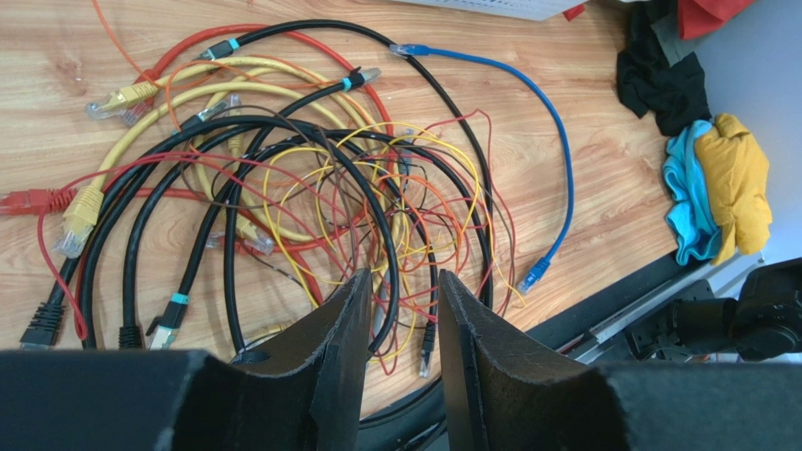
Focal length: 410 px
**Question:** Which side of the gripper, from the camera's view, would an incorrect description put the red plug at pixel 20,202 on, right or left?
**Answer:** Right

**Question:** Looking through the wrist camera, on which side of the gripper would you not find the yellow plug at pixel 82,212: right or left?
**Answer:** Right

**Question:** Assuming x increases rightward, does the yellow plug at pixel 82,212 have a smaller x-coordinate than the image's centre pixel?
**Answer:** Yes

